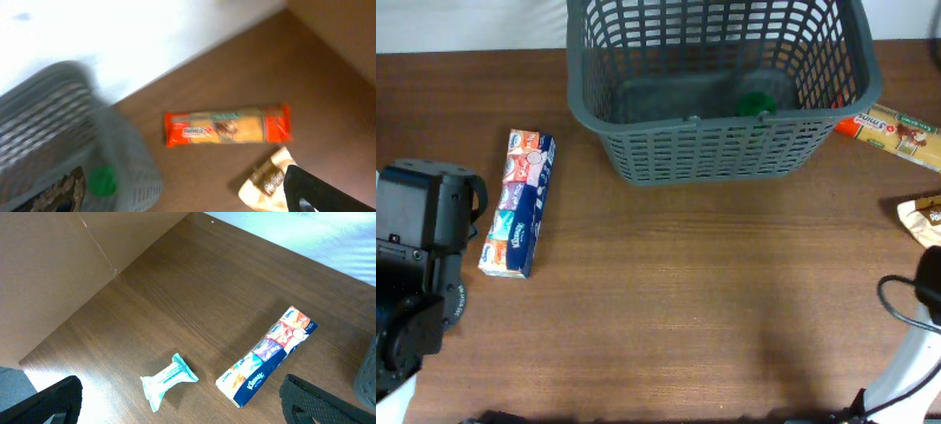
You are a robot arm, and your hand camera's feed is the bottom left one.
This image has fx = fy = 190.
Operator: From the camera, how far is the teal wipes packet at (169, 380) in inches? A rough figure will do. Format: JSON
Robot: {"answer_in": 17}
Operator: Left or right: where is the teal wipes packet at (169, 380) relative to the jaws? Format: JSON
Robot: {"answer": "left"}
